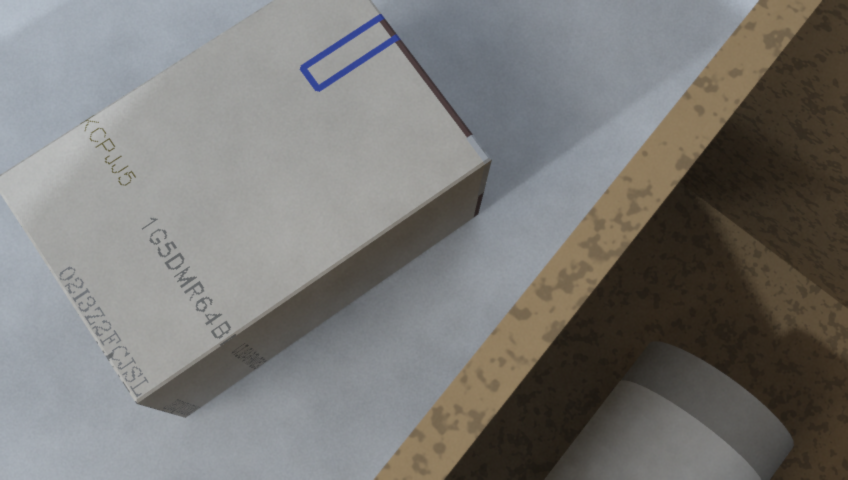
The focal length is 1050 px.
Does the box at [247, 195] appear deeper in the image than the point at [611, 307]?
No
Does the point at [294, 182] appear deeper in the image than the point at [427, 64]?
No
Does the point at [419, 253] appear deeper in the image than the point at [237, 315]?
Yes
